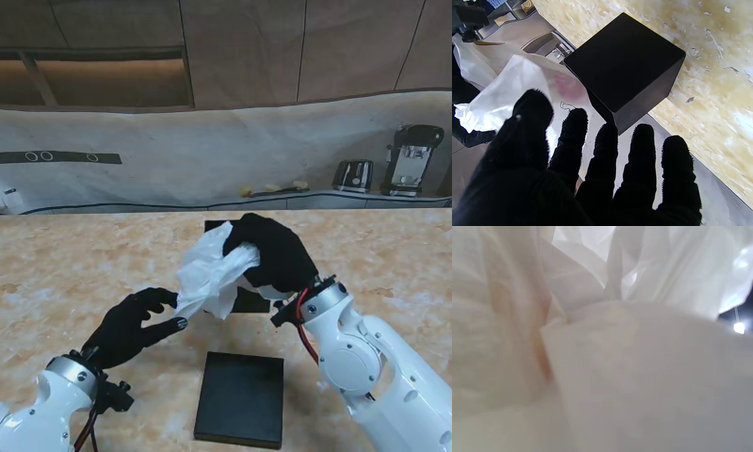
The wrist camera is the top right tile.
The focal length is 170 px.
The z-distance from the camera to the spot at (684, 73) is 12.4 inches.
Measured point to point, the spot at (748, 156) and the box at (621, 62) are 11.1 inches apart.
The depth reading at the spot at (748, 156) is 13.1 inches.
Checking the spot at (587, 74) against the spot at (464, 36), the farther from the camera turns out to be the spot at (587, 74).
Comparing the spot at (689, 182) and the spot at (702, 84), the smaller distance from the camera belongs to the spot at (689, 182).
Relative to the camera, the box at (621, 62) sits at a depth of 11.4 inches.
